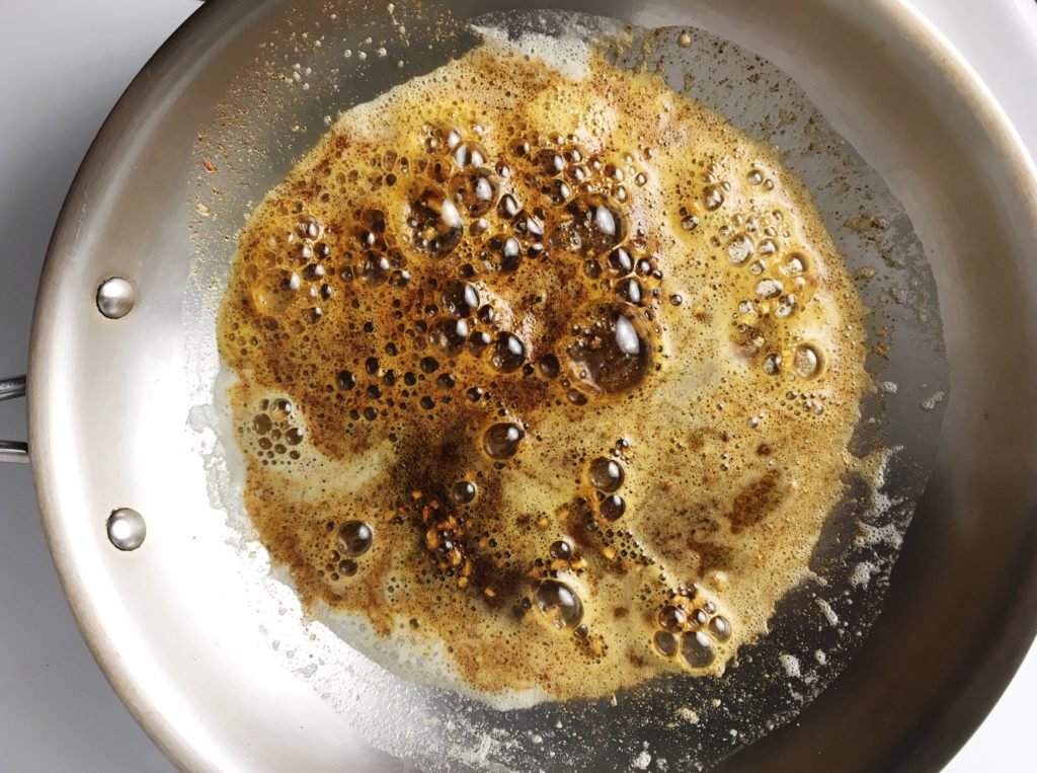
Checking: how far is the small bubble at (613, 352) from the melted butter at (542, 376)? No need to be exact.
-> 2cm.
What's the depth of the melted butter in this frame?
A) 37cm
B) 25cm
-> B
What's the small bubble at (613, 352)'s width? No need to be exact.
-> 2cm.
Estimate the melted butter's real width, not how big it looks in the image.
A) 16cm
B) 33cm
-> A
